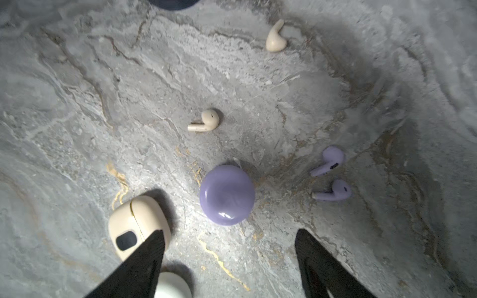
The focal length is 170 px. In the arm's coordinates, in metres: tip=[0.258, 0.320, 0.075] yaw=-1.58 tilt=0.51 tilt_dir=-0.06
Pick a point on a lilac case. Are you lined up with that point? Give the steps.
Lilac case: pixel (227, 195)
Spot straight below the gripper: (230, 210)
Offset right in the image ≈ -0.003 m
Offset up in the image ≈ 0.013 m
Image right, in the arm's axes = (cos(yaw), sin(yaw)) = (cos(-1.58), sin(-1.58)) = (-0.009, -1.000)
Image up, in the arm's axes = (-sin(yaw), cos(yaw)) = (1.000, -0.009)
Move = offset right × image right + offset up × image up = -0.003 × (-0.009, -1.000) + 0.013 × (1.000, -0.009) = (0.013, 0.003) m
Target = tip + move = (0.258, 0.320) + (0.013, 0.003) = (0.271, 0.323) m
Distance to move = √(0.013² + 0.003²) = 0.013 m
Lined up (within 0.02 m)? 0.013 < 0.02, so yes
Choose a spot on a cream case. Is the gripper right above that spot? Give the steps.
Cream case: pixel (134, 221)
Spot straight below the gripper: (230, 210)
Offset right in the image ≈ -0.081 m
Offset up in the image ≈ -0.007 m
Image right, in the arm's axes = (cos(yaw), sin(yaw)) = (cos(-1.58), sin(-1.58)) = (-0.009, -1.000)
Image up, in the arm's axes = (-sin(yaw), cos(yaw)) = (1.000, -0.009)
Move = offset right × image right + offset up × image up = -0.081 × (-0.009, -1.000) + (-0.007) × (1.000, -0.009) = (-0.006, 0.081) m
Target = tip + move = (0.258, 0.320) + (-0.006, 0.081) = (0.252, 0.401) m
Distance to move = √((-0.006)² + 0.081²) = 0.081 m
Lined up (within 0.02 m)? 0.081 ≥ 0.02, so no
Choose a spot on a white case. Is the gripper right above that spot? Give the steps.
White case: pixel (172, 285)
Spot straight below the gripper: (230, 210)
Offset right in the image ≈ -0.050 m
Offset up in the image ≈ -0.062 m
Image right, in the arm's axes = (cos(yaw), sin(yaw)) = (cos(-1.58), sin(-1.58)) = (-0.009, -1.000)
Image up, in the arm's axes = (-sin(yaw), cos(yaw)) = (1.000, -0.009)
Move = offset right × image right + offset up × image up = -0.050 × (-0.009, -1.000) + (-0.062) × (1.000, -0.009) = (-0.062, 0.051) m
Target = tip + move = (0.258, 0.320) + (-0.062, 0.051) = (0.196, 0.371) m
Distance to move = √((-0.062)² + 0.051²) = 0.080 m
Lined up (within 0.02 m)? 0.080 ≥ 0.02, so no
